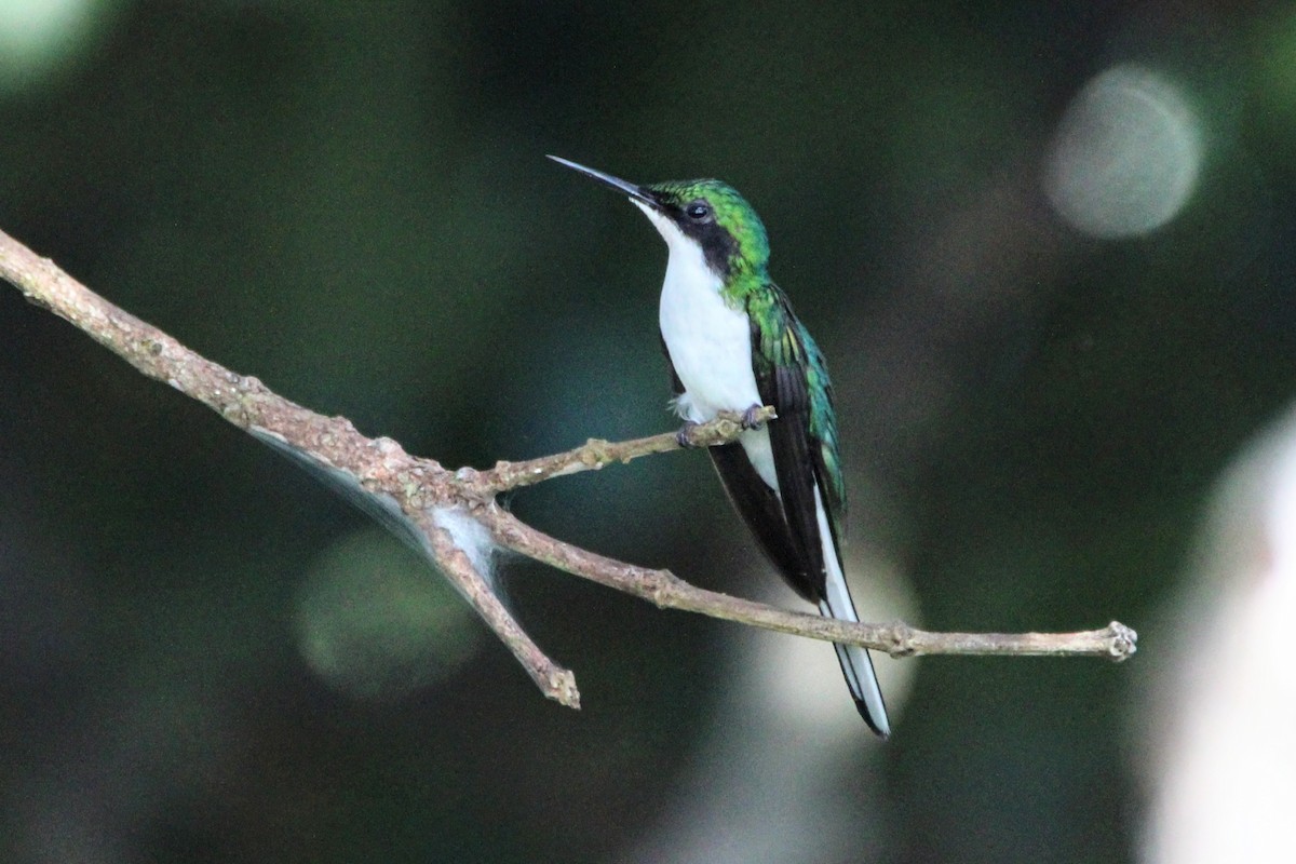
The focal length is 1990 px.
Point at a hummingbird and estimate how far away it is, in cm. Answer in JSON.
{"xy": [741, 378], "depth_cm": 32.4}
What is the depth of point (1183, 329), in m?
0.438
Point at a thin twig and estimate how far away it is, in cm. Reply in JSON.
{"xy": [791, 621], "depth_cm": 28.1}
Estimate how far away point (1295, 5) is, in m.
0.427
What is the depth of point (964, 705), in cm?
45.1
